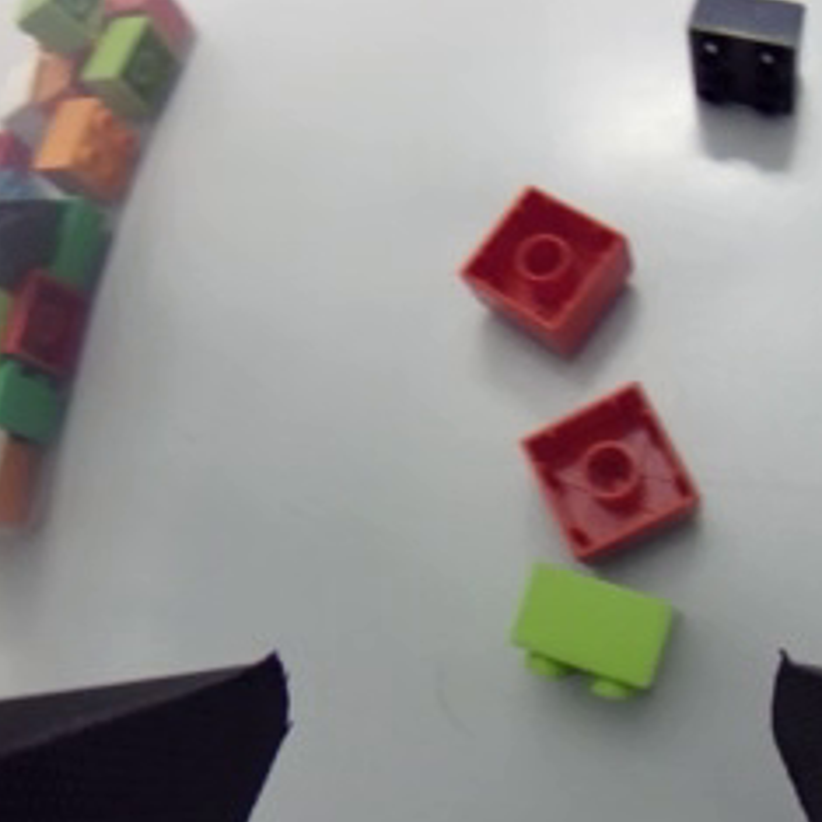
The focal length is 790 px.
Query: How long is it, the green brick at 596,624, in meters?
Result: Looks like 0.030 m.
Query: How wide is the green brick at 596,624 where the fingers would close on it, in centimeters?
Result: Around 1.9 cm, I'd say.
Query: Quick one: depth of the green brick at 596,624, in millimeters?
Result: Roughly 164 mm.
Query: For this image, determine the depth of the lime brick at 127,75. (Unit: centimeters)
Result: 24.6 cm or so.
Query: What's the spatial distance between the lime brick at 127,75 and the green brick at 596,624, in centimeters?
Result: Around 26.1 cm, point to point.
